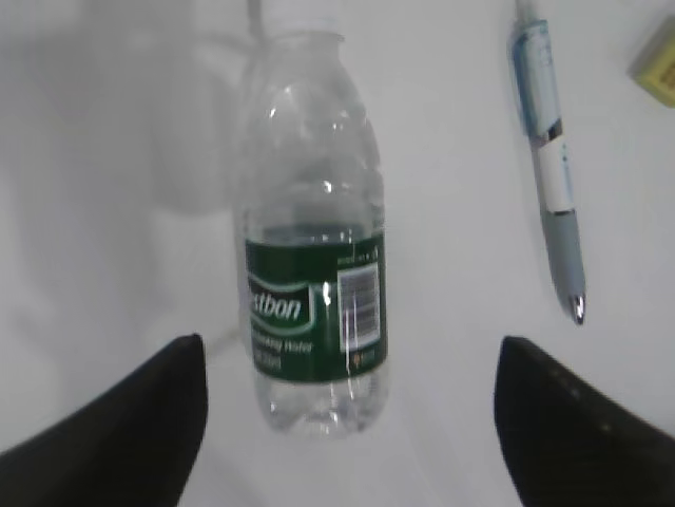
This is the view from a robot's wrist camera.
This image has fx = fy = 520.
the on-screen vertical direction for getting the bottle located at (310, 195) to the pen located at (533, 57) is up
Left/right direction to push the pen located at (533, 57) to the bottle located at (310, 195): left.
